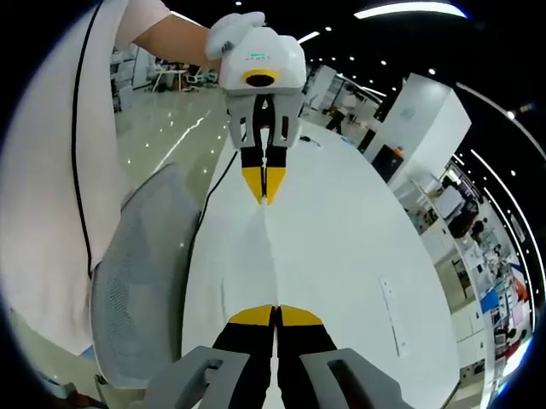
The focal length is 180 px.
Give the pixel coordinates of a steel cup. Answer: steel cup not visible
How do the spot at pixel (200, 141) and the narrow slotted strip seen at (391, 315) compare, which is closer to the camera? Answer: the narrow slotted strip seen at (391, 315)
Give the pixel coordinates of any table. Answer: (341, 256)
